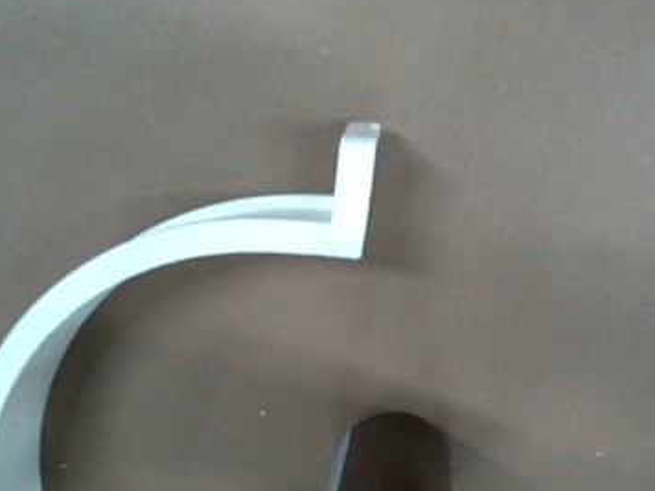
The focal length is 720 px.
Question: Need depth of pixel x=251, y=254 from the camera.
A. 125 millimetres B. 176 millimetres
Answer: B. 176 millimetres

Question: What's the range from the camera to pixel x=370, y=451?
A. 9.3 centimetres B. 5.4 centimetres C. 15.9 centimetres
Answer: C. 15.9 centimetres

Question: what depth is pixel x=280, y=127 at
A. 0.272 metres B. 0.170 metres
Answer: B. 0.170 metres

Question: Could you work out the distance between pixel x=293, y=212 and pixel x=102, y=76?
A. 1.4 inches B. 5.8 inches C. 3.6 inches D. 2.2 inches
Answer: D. 2.2 inches

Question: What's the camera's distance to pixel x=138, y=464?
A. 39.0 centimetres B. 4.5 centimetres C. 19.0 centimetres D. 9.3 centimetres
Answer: C. 19.0 centimetres

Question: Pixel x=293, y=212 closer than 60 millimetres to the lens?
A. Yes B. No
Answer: B. No

